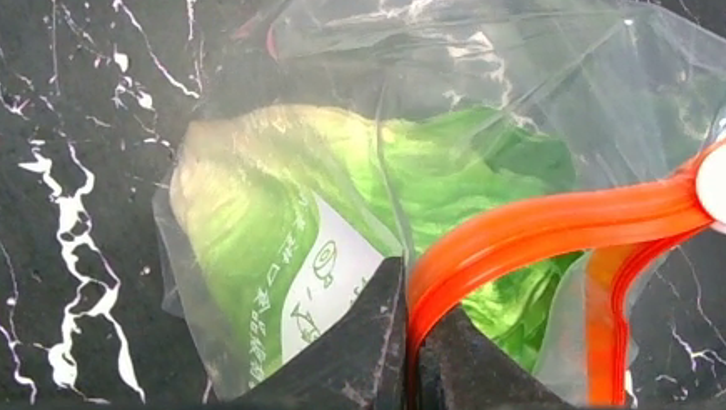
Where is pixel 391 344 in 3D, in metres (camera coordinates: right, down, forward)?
(0.004, 0.018, 0.097)

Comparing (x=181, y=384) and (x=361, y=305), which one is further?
(x=181, y=384)

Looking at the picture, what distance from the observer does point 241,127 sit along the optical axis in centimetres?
35.1

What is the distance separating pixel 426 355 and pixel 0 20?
1.065ft

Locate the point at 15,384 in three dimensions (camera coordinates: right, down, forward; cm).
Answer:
(-16.0, 8.3, 35.0)

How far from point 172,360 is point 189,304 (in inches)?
1.16

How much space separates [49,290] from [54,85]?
97 mm

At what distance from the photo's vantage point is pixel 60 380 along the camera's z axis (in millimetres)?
353

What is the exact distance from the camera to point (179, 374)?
1.183 feet

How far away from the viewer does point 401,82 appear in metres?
0.343

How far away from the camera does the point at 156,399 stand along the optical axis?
0.358m

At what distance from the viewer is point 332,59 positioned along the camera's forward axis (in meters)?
0.357

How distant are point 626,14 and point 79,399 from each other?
0.344 meters

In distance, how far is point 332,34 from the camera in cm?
36.3

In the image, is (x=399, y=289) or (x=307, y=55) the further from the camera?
(x=307, y=55)

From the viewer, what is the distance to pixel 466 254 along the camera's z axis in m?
0.114

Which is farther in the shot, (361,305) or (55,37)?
(55,37)

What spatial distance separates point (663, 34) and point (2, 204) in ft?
1.149

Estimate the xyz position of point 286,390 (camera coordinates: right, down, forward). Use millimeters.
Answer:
(-8, 21, 82)

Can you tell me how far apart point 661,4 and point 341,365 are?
377 millimetres

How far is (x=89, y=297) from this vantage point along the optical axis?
35.4cm
